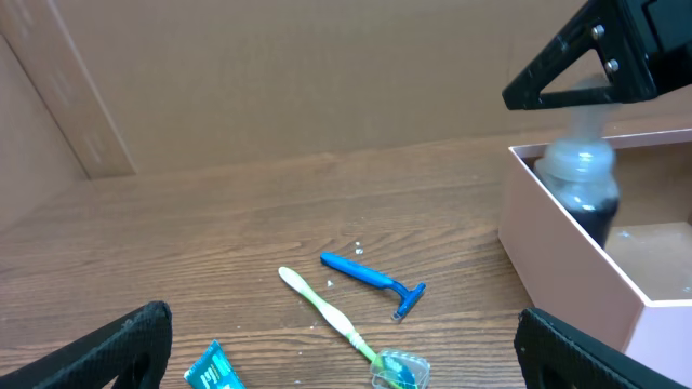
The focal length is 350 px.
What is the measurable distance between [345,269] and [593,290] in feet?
0.665

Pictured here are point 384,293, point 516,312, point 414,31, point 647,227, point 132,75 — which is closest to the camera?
point 516,312

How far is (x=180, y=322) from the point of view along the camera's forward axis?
32.5 centimetres

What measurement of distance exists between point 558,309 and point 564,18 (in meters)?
0.460

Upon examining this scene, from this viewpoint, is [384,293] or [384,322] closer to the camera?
[384,322]

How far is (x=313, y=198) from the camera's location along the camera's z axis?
0.493m

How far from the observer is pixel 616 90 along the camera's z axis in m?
0.189

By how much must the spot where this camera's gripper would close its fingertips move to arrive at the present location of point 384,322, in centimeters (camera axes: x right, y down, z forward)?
(3.2, 7.3, 20.0)

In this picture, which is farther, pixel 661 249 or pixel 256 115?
pixel 256 115

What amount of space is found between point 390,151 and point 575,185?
1.202 feet

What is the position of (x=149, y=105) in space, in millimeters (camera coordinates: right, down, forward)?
(-332, -152, 585)

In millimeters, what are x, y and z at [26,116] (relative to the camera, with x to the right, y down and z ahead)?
(-524, -130, 566)

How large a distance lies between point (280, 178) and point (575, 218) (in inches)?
16.49

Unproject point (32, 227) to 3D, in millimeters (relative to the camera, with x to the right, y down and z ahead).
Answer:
(-483, 49, 532)

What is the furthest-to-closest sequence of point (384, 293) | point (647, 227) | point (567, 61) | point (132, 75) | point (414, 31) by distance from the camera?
point (132, 75)
point (414, 31)
point (647, 227)
point (384, 293)
point (567, 61)

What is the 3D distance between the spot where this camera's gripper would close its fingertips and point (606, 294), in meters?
0.175

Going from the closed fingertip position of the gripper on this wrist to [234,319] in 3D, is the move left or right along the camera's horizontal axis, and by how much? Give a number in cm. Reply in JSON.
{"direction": "left", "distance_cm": 10.3}

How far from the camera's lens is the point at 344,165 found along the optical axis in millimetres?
571

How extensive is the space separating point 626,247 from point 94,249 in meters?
0.611

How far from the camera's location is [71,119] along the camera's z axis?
601mm

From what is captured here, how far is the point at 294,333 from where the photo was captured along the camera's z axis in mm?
297

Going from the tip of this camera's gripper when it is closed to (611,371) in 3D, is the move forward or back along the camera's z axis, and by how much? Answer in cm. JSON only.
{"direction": "back", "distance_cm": 3.2}

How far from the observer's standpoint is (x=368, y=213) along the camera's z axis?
0.442 metres

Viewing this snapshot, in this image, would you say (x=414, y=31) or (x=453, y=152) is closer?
(x=414, y=31)

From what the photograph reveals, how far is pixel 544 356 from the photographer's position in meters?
0.083

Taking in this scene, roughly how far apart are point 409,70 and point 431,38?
0.056 meters

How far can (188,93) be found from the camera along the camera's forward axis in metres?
0.572
